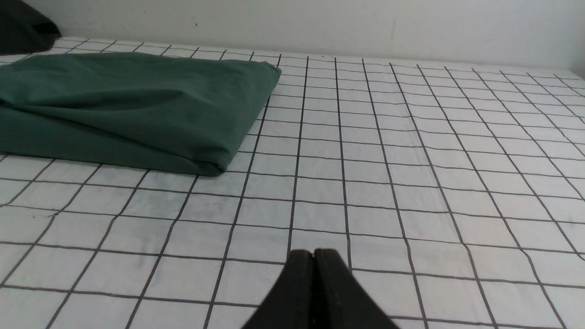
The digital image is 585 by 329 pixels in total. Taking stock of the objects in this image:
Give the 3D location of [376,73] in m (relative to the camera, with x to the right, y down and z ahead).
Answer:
(0.124, -0.161, 0.680)

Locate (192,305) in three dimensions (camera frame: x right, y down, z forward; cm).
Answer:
(-7.3, 8.9, 27.7)

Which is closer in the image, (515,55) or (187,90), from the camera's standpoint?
(187,90)

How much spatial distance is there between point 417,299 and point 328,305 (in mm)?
231

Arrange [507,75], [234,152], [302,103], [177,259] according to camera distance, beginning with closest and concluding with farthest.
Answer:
[177,259] → [234,152] → [302,103] → [507,75]

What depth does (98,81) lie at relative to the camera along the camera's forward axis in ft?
1.487

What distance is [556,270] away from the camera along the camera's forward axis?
328 millimetres

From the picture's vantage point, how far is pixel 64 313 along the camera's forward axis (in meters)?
0.266

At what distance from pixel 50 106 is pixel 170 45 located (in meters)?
0.355

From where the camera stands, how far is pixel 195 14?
713 mm

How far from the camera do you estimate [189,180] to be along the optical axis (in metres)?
0.393

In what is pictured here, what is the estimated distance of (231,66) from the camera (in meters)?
0.514

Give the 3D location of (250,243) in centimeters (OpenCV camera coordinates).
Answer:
(-4.0, 5.7, 32.9)

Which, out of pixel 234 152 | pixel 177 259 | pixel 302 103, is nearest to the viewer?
pixel 177 259

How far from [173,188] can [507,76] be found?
1.951ft

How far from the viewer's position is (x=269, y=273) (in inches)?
11.93

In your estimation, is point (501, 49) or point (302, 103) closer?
point (302, 103)

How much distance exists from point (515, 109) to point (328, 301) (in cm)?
60.2

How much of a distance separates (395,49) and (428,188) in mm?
407

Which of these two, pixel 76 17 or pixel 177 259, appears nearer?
pixel 177 259

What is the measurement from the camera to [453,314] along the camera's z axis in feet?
0.936

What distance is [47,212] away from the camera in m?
0.345

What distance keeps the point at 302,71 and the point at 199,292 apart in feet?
1.511
